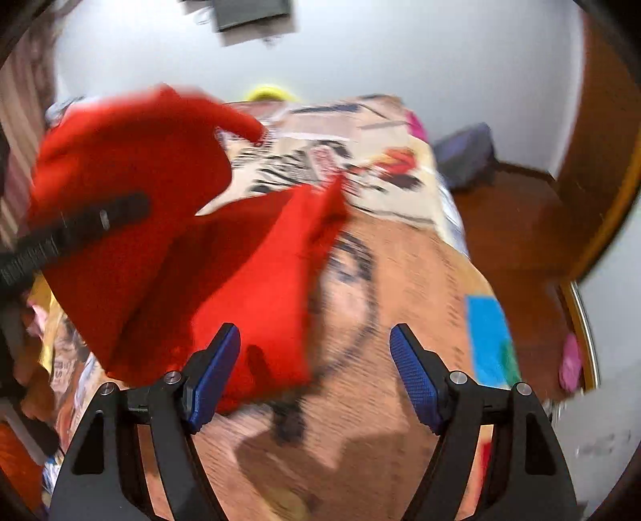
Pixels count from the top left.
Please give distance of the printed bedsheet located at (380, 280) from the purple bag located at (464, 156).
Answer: Roughly 1211 millimetres.
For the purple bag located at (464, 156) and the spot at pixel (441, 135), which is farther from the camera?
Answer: The spot at pixel (441, 135).
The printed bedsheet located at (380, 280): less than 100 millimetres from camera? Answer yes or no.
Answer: No.
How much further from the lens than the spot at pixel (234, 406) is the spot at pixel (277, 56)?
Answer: Roughly 782 millimetres.
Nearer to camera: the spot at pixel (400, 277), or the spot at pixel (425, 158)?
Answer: The spot at pixel (400, 277).
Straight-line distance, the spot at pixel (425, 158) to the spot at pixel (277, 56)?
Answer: Roughly 1036 millimetres.
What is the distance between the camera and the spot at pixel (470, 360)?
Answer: Roughly 185 millimetres.
